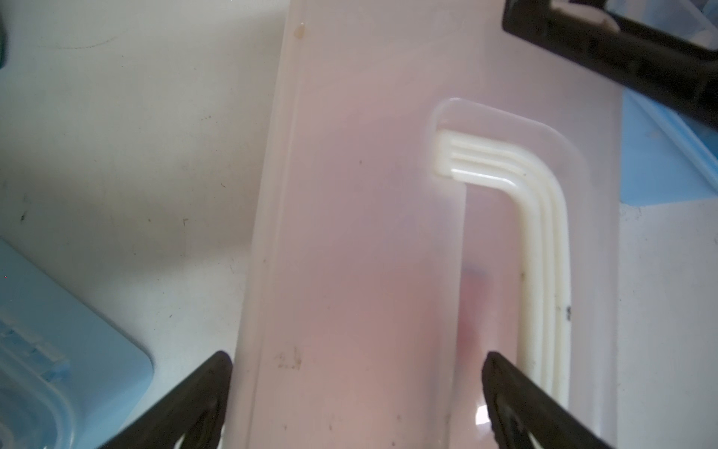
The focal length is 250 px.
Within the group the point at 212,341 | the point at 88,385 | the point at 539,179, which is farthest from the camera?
the point at 212,341

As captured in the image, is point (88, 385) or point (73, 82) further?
point (73, 82)

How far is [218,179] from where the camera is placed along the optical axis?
216mm

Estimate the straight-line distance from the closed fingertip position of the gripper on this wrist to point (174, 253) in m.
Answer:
0.19

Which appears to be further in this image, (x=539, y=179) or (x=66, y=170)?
(x=66, y=170)

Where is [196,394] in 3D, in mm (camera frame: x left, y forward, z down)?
(48, 74, 48)

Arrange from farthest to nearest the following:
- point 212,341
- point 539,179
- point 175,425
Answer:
point 212,341, point 539,179, point 175,425

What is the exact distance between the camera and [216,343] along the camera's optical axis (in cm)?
20.3

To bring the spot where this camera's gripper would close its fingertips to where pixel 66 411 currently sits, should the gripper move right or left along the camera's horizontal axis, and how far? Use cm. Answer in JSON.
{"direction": "left", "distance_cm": 15.4}

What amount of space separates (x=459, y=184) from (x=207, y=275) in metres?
0.20

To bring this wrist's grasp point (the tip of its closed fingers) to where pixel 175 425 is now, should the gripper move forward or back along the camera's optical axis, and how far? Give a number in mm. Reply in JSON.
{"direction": "back", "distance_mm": 29}

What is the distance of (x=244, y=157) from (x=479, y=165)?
196 mm

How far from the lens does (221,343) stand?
20.3 centimetres

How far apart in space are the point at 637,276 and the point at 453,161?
276mm

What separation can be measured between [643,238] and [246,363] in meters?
0.34

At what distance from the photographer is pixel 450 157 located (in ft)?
0.29

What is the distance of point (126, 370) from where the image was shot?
179mm

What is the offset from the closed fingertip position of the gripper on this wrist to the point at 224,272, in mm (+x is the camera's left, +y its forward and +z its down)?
(111, 113, -11)

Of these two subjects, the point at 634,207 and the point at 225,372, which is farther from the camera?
the point at 634,207

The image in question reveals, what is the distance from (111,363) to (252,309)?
6.66 inches

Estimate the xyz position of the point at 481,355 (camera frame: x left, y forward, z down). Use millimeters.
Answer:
(-50, 102, 51)

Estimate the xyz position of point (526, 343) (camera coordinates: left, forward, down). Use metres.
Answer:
(-0.064, 0.096, 0.043)

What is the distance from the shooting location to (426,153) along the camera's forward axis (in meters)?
0.09

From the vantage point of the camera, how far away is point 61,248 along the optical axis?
202 mm

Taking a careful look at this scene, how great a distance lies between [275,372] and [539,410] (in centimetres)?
7.8

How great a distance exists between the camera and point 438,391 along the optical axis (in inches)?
3.68

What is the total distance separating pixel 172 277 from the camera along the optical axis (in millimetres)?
205
